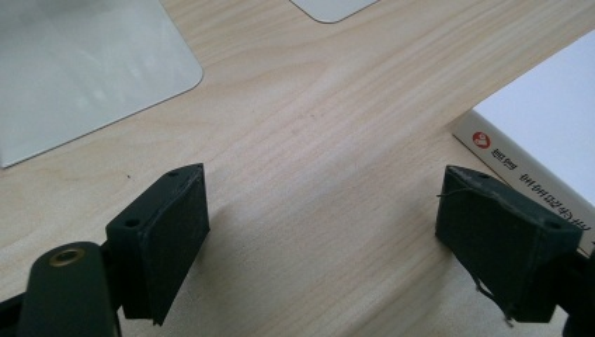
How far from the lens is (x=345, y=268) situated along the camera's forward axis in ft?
0.318

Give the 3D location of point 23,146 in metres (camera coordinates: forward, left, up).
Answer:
(0.119, 0.108, 0.009)

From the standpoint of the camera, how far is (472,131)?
0.111 metres

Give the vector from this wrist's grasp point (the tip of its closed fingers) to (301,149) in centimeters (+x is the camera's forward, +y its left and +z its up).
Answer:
(0.4, 0.8, 1.5)

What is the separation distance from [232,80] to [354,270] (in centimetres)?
9.4

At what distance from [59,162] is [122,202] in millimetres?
34

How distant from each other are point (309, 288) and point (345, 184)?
1.50 inches

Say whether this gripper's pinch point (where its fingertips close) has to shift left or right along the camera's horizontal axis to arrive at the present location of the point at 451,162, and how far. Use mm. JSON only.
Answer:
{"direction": "right", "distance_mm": 48}

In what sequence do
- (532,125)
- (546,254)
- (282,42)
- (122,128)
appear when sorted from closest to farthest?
(546,254) < (532,125) < (122,128) < (282,42)

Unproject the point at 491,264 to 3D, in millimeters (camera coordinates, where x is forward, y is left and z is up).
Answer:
(71, -45, -22)

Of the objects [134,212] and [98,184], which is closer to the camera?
[134,212]

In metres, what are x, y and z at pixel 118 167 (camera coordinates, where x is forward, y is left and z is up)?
(0.115, 0.068, 0.000)

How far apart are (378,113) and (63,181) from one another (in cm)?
12.4

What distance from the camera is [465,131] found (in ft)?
0.374

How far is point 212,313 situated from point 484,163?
0.109 meters

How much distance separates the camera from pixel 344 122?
12.4 cm

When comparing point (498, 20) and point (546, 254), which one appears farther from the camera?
point (498, 20)

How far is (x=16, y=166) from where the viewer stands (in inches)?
4.55

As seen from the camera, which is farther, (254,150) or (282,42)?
(282,42)

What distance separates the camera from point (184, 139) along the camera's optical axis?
121 millimetres

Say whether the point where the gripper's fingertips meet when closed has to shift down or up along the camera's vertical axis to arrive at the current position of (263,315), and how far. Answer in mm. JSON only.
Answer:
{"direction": "down", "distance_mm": 36}

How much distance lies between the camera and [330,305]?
9.2 cm

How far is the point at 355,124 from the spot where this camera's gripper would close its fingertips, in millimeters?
31

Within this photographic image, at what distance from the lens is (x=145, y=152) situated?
0.387 feet

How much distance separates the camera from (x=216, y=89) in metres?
0.133

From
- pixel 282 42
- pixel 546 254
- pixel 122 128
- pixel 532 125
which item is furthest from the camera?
pixel 282 42

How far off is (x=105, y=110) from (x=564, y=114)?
0.175m
